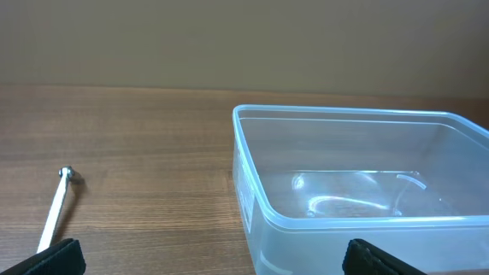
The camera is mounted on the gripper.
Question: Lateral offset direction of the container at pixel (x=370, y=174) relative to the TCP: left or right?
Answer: I'm going with right.

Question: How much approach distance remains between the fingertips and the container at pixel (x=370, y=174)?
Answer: Roughly 27.9cm.

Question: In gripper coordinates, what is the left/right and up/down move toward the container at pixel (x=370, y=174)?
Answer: It's 22.6cm to the right and 13.2cm down.

